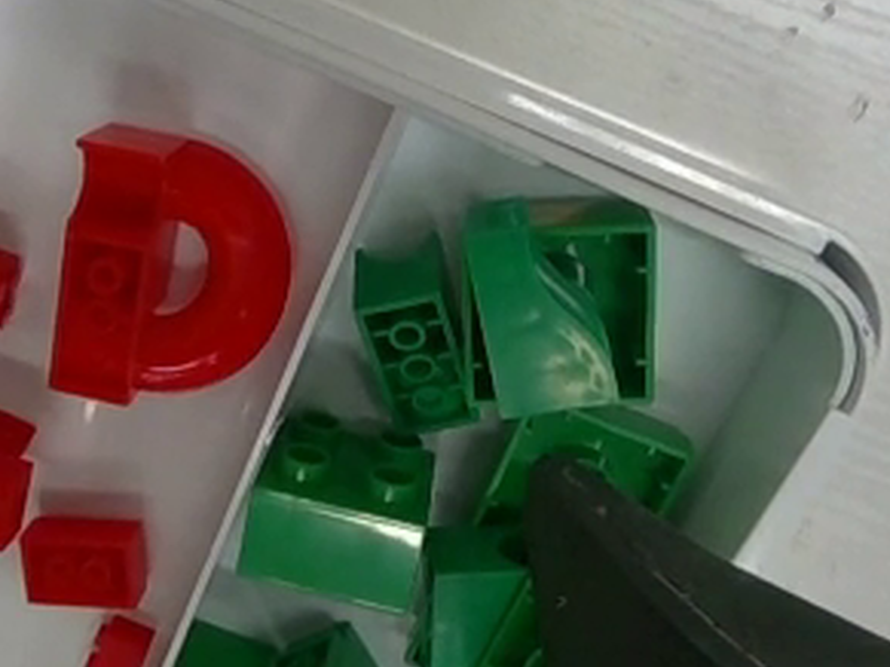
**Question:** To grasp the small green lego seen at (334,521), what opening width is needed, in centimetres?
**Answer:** roughly 3.0cm

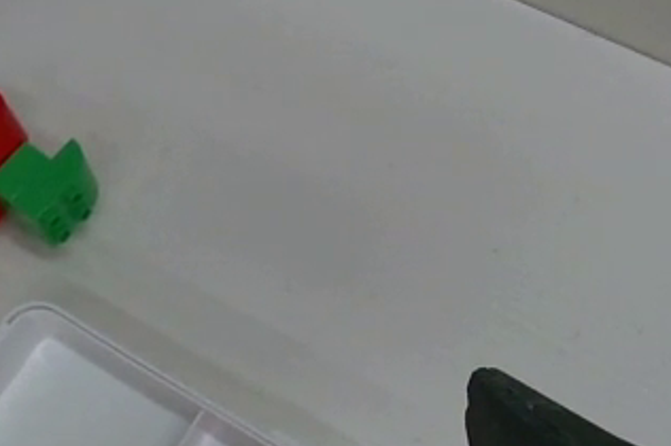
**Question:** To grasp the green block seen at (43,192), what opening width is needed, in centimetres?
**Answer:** roughly 5.0cm

